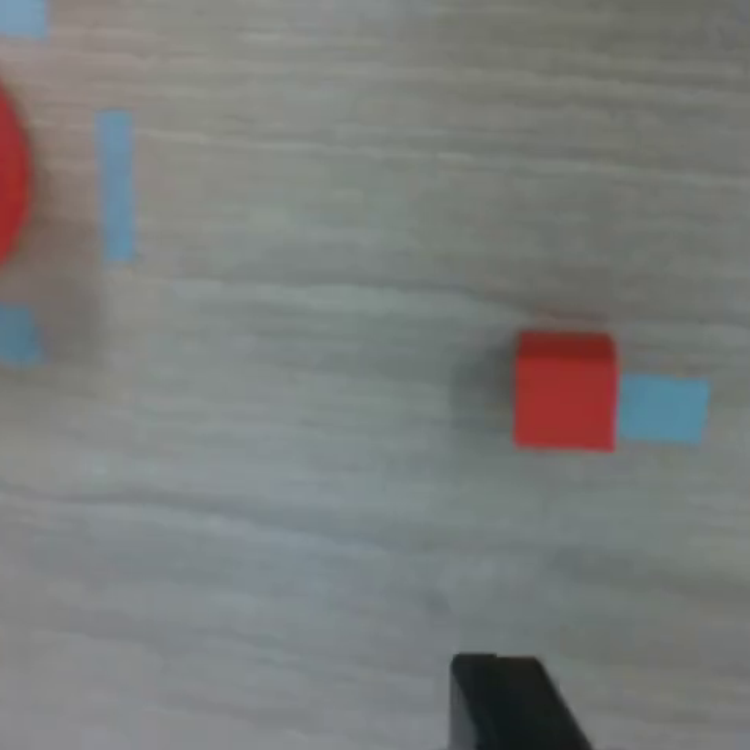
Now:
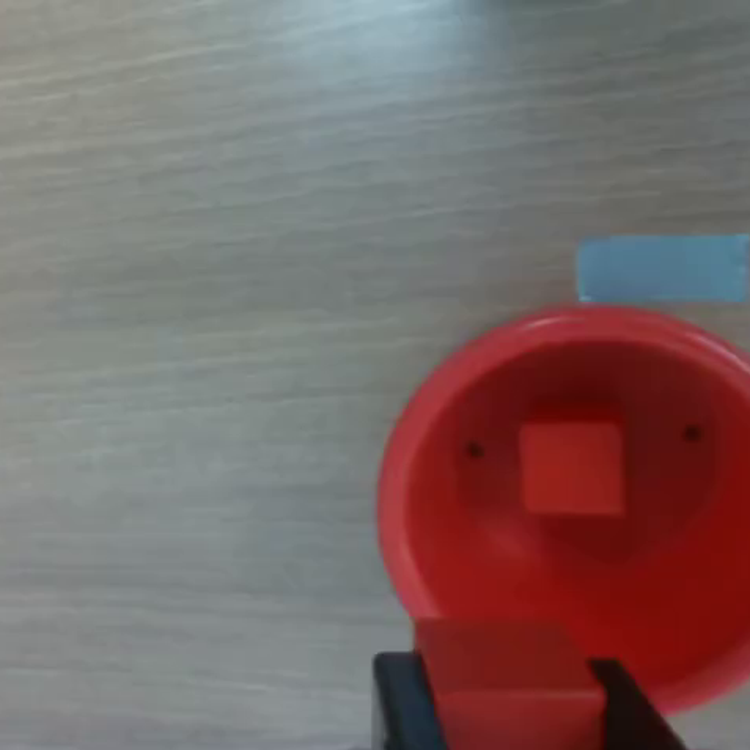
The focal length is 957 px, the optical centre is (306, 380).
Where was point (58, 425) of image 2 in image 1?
out of view
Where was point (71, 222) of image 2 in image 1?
out of view
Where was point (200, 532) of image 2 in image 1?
out of view
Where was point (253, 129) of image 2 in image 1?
out of view
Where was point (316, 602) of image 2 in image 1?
out of view
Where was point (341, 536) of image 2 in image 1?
out of view
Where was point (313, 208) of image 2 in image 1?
out of view
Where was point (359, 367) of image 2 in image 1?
out of view
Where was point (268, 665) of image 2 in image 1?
out of view
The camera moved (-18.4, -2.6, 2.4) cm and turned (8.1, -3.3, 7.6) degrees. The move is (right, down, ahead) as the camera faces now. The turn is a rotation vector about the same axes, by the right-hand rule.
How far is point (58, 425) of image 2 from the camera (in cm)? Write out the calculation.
Same point in image 1: out of view, so can't triangulate
Depth by eye ≈ 32.1 cm
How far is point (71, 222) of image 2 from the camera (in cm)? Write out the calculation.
Same point in image 1: out of view, so can't triangulate
Depth by eye ≈ 30.4 cm
